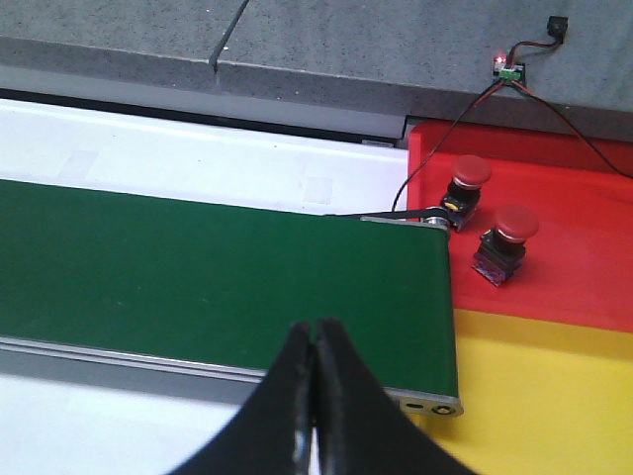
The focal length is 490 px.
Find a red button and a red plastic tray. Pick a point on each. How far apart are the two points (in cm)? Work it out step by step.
Red button: pixel (517, 223), depth ≈ 42.1 cm
Red plastic tray: pixel (575, 279), depth ≈ 47.7 cm
Difference across the image ≈ 9.5 cm
Depth difference = 47.7 - 42.1 = 5.6 cm
Total distance = sqrt(difference across the image^2 + depth difference^2) = sqrt(9.5^2 + 5.6^2) = 11.0 cm
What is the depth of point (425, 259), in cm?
40.4
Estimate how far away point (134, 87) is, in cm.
59.1
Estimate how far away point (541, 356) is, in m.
0.42
